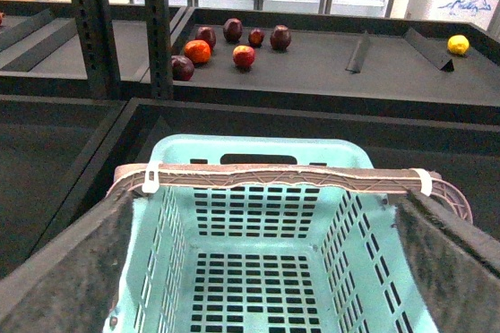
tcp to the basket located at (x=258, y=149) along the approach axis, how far Estimated 32.8 centimeters.
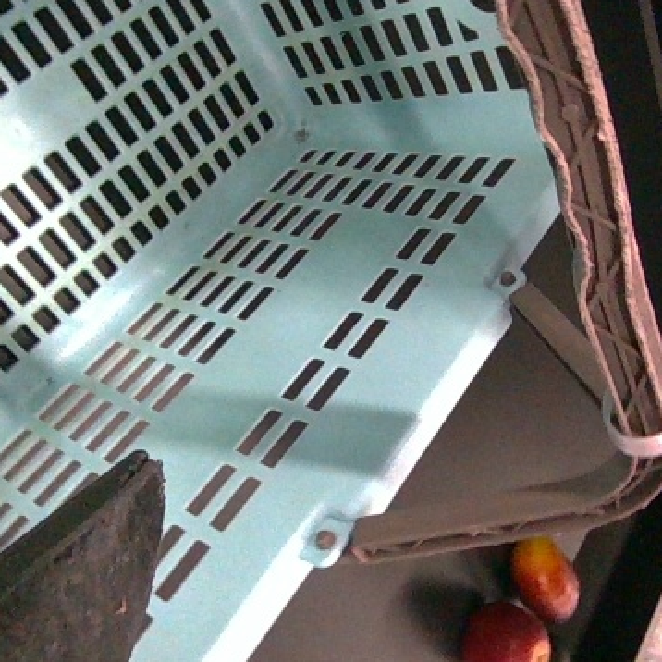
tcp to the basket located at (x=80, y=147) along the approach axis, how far Estimated 28.7 centimeters.
